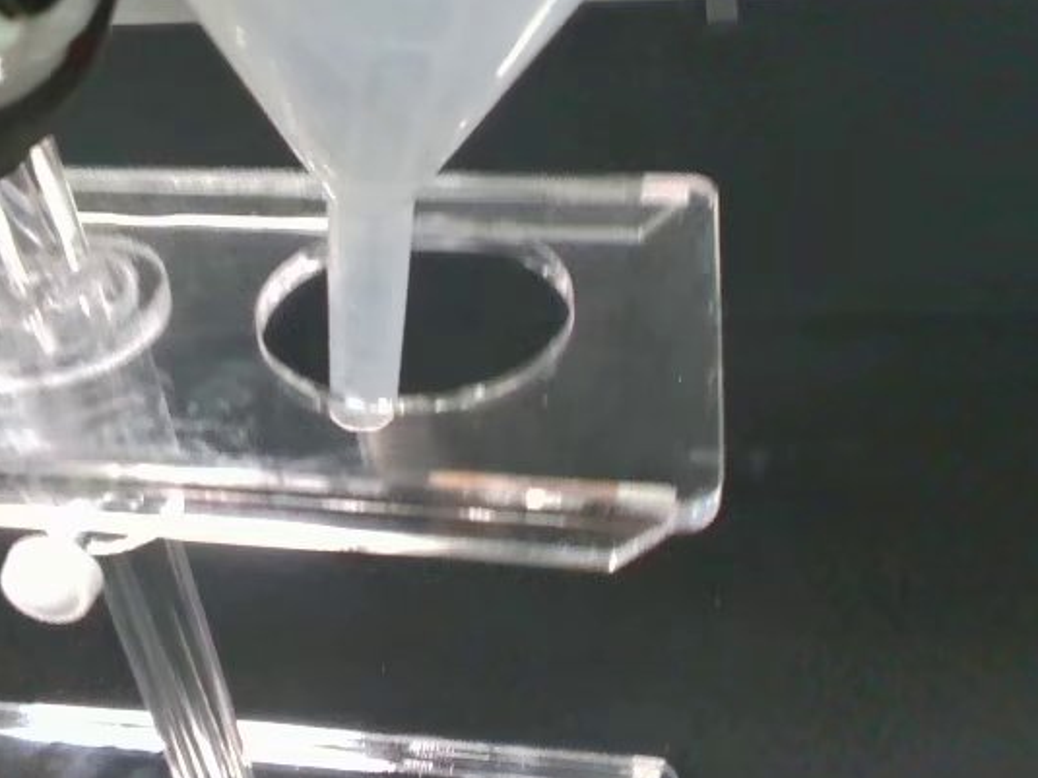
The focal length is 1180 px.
Q1. Suppose another picture is butted against this photo's left edge. Is the white knob nearer that shared border than the opposite edge?
A1. yes

Q2. Starting at the middle of the photo, does the path to the white knob head towards or away from the right border?
A2. away from

Q3. If you stood where the camera is, facing the same way, which way, right or left, would you turn your head to look straight at the stand @ (109, 385)?
A3. left

Q4. Suppose the photo fades out column by column, beginning on the right. Is the stand @ (109, 385) gone before the middle of the picture?
A4. no

